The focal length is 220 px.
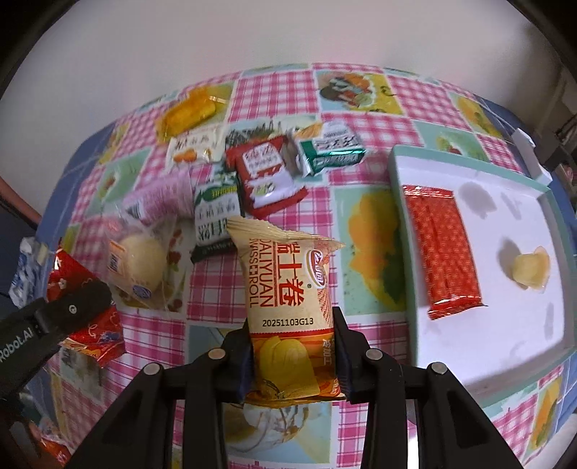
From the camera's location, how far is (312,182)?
20.4cm

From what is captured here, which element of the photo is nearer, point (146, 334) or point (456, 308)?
point (456, 308)

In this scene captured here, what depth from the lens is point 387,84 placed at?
255 mm

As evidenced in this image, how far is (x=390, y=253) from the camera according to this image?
17.1 centimetres

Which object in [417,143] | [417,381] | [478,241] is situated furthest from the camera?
[417,143]

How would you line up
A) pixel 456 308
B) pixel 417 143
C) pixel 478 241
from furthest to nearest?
pixel 417 143
pixel 478 241
pixel 456 308

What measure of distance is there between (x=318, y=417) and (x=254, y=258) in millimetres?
129

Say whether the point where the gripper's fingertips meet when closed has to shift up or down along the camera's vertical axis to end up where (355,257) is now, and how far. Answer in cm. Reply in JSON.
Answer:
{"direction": "up", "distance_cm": 3.4}

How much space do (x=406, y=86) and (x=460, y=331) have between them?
0.366 meters

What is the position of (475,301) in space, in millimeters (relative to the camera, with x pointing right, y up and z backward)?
(149, -38, -131)

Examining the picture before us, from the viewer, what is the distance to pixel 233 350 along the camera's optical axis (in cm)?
8.0

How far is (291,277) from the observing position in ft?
0.311

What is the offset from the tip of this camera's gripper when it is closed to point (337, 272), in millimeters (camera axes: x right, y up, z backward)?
(34, 22, -42)

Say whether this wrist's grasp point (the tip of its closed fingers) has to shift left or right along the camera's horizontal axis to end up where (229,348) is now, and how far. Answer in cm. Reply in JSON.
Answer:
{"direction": "left", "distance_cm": 2.7}

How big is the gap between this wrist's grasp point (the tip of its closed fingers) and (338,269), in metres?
0.060

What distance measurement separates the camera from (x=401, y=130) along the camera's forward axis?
0.223 metres

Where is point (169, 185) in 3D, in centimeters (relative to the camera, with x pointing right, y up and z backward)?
(-11.9, 6.6, -18.5)

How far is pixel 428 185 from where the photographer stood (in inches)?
7.35

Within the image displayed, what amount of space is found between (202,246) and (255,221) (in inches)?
3.07

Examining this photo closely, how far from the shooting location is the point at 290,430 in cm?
12.9

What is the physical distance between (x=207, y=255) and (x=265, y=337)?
0.388ft

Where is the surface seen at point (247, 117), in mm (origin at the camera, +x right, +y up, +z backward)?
(-60, 184, -255)

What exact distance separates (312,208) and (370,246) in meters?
0.061

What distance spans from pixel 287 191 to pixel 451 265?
148 mm

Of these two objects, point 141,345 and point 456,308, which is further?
point 141,345

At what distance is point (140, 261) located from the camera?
15.1cm

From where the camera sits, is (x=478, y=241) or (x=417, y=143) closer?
(x=478, y=241)
